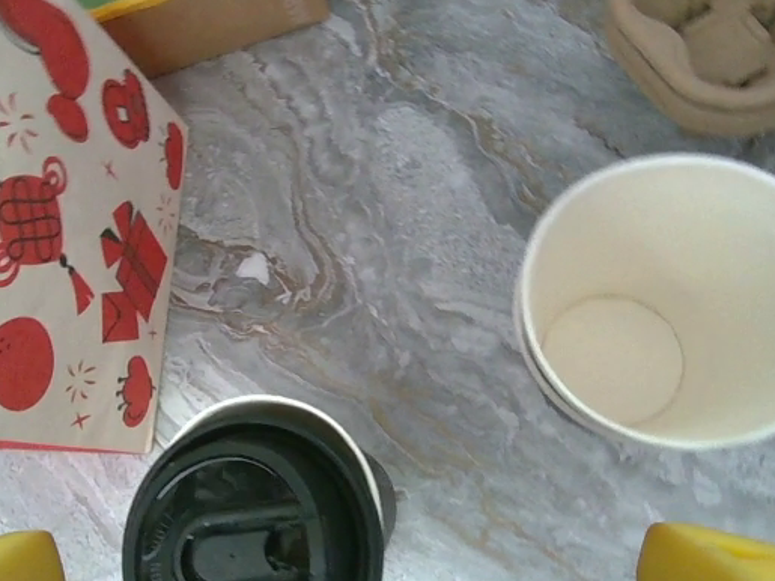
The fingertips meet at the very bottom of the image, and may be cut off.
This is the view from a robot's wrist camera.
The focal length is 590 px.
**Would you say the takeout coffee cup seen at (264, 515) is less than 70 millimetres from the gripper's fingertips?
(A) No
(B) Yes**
A

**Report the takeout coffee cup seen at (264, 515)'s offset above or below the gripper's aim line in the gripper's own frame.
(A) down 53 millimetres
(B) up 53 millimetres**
A

